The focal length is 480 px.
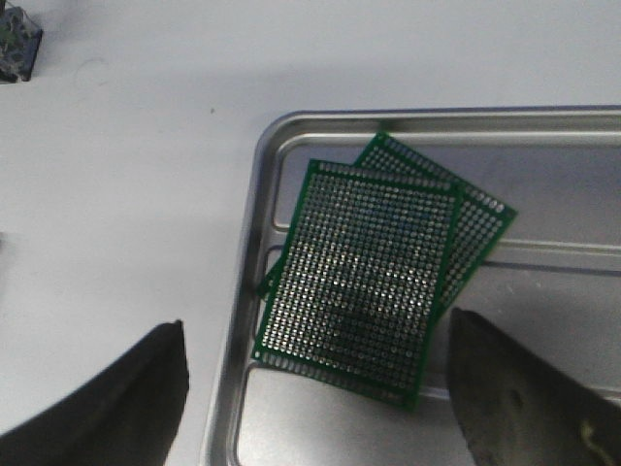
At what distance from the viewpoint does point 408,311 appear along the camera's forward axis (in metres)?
0.167

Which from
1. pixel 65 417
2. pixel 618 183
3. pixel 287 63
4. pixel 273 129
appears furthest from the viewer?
pixel 287 63

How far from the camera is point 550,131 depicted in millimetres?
174

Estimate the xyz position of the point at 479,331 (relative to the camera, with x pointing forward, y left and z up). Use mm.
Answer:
(100, -36, -23)

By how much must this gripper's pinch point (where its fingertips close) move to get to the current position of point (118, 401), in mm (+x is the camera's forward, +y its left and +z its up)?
(-36, 35, 2)

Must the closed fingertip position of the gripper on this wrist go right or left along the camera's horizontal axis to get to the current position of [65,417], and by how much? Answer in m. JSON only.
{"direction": "left", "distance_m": 0.041}

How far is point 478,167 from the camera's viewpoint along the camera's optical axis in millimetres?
178

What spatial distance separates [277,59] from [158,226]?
0.093 meters

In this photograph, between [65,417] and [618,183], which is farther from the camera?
[618,183]

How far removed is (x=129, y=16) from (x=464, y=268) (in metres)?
0.213

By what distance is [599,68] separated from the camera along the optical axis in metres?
0.180

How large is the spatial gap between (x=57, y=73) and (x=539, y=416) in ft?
0.887

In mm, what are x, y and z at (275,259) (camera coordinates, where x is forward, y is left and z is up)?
(189, 13, -15)

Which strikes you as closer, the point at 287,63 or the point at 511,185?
the point at 511,185

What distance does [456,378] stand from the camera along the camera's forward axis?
11.1 centimetres

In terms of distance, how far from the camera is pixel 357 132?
0.636 feet

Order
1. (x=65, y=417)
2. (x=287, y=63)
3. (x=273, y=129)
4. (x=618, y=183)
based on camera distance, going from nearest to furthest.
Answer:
(x=65, y=417)
(x=618, y=183)
(x=273, y=129)
(x=287, y=63)

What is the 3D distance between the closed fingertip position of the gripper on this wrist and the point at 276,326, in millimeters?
63

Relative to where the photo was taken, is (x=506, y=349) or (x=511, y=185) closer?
(x=506, y=349)

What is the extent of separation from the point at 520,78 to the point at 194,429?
183mm

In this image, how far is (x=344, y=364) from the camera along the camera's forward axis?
167mm

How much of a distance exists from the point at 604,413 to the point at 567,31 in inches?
6.48

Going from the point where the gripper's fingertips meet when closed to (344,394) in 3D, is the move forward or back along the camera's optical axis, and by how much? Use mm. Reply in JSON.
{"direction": "forward", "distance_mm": 51}

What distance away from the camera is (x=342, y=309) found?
0.173 metres

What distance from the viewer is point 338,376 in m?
0.167

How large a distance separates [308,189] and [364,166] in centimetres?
2.4

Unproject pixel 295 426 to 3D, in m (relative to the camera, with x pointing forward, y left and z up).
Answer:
(0.169, 0.004, -0.072)
